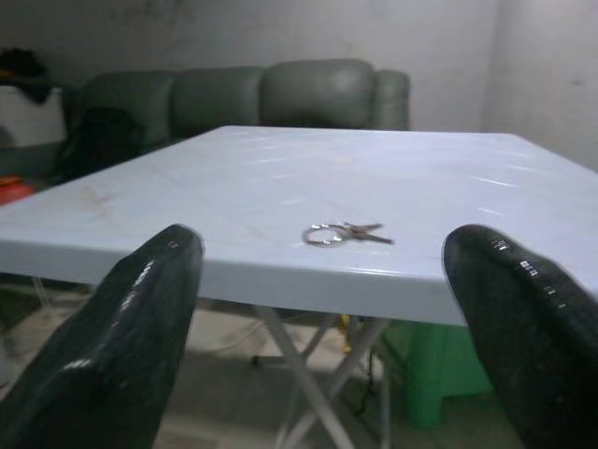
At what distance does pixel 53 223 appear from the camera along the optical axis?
413 millimetres

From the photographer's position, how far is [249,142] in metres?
0.84

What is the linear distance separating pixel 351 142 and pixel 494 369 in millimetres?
773

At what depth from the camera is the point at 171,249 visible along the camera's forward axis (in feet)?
0.28

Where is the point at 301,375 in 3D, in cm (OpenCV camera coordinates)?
(1.0, 24.2, 59.5)

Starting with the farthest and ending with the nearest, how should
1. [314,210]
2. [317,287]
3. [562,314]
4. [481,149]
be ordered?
[481,149]
[314,210]
[317,287]
[562,314]

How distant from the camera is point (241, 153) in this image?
0.74 metres

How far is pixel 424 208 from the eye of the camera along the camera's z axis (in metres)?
0.43

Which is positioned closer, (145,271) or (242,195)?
(145,271)

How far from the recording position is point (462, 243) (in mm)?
94

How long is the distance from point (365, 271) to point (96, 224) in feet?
0.94

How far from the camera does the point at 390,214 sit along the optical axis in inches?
16.18

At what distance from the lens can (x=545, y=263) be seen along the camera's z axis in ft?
0.24

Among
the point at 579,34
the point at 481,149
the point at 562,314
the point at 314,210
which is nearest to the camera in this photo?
the point at 562,314

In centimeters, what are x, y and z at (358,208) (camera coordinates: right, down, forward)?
(7.1, -1.3, 43.3)

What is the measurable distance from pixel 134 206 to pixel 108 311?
1.410ft

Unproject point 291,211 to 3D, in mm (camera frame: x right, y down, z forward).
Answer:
(-5, -9, 429)

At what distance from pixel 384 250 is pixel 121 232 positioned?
258 mm

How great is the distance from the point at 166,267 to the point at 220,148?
744 millimetres

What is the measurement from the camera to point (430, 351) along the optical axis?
88.1 centimetres

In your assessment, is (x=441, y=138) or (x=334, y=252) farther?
(x=441, y=138)

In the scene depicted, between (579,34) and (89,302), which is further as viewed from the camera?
(579,34)

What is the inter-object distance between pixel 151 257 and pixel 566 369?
2.99 inches
